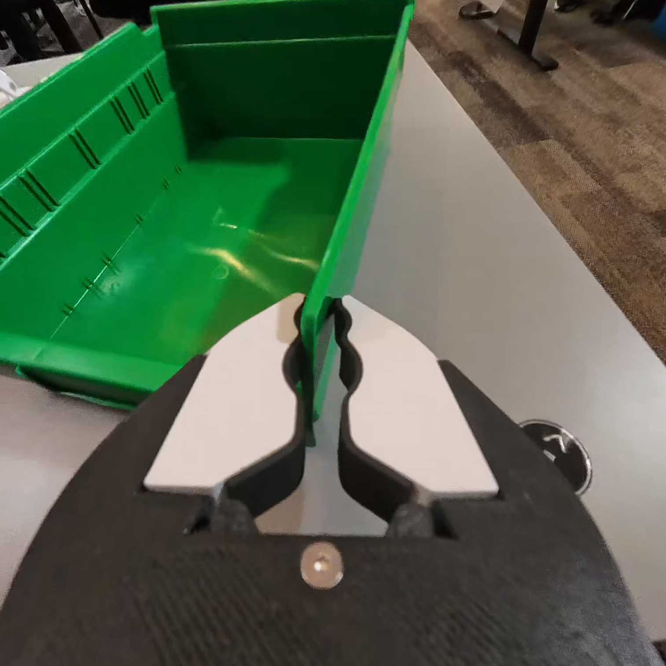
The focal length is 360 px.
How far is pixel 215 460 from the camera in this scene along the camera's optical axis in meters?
0.069

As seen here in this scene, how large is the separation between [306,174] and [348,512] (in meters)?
0.253

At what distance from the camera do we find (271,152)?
0.316 metres

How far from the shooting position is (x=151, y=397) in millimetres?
82

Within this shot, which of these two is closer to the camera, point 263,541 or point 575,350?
point 263,541

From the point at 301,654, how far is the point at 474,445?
1.89 inches

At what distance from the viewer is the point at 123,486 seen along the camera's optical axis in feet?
0.210

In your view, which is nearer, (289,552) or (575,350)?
(289,552)

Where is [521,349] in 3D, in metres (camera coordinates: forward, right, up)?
(0.197, 0.102, -0.008)

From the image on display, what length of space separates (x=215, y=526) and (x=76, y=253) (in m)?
0.245

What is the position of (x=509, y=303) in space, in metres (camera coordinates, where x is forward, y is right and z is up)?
(0.213, 0.104, 0.018)

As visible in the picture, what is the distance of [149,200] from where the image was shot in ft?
0.927

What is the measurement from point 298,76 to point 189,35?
91 mm

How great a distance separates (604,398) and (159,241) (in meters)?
0.298

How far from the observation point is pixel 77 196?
225 mm

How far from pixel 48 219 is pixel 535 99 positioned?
2.085 metres

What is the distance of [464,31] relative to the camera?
2147mm

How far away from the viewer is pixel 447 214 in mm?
260

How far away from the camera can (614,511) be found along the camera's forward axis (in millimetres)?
153

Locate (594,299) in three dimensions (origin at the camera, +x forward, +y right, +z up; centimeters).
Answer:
(21.0, 15.1, 2.1)
